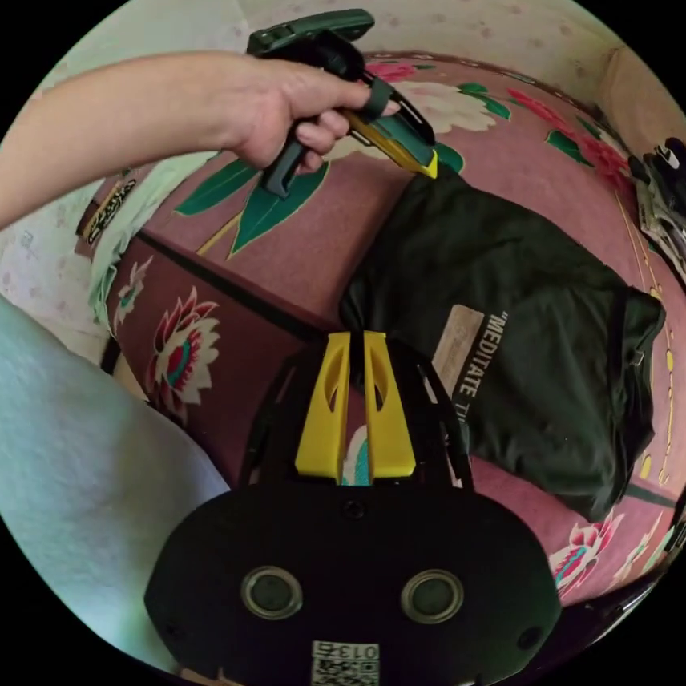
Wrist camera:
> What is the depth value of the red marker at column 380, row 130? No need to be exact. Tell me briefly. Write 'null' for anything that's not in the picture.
null
